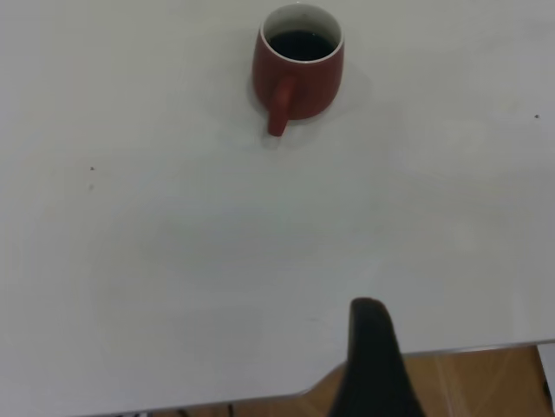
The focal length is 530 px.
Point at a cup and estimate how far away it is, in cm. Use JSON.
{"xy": [298, 67], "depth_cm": 49.6}
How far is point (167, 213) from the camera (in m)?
0.516
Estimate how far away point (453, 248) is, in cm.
51.0
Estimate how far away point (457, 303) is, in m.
0.486
